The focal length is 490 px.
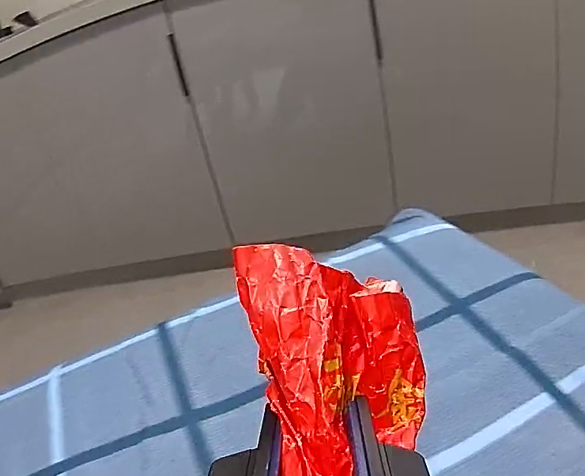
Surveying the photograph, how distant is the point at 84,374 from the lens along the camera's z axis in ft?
1.183

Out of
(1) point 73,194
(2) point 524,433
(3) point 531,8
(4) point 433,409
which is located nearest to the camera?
(2) point 524,433

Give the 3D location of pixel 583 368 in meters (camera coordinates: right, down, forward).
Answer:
(0.193, 0.082, 0.274)

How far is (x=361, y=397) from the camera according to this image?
11.1cm

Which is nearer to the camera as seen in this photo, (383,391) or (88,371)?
(383,391)

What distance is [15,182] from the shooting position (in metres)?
1.194

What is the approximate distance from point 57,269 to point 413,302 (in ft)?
4.184

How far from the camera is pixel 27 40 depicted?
3.214ft

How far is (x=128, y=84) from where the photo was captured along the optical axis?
1.053 metres

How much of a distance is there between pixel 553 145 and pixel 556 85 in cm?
16.1

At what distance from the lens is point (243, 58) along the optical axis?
1.020 metres

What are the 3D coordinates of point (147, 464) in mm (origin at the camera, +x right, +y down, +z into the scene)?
(-95, 143, 279)

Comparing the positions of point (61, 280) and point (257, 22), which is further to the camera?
point (61, 280)

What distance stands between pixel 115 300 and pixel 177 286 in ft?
0.642

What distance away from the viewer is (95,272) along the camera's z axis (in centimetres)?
136.1

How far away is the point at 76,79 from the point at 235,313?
0.923m

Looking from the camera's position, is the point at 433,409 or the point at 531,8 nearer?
the point at 433,409

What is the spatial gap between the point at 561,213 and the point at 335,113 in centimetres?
67.4

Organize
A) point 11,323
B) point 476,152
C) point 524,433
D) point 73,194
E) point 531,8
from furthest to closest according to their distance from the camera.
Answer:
point 11,323 > point 73,194 > point 476,152 > point 531,8 > point 524,433

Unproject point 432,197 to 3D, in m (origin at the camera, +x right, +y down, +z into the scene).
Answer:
(0.350, -0.107, 1.189)

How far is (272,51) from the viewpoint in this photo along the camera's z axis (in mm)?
1011

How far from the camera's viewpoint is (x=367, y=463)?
87 millimetres

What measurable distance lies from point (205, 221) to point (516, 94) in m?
0.835
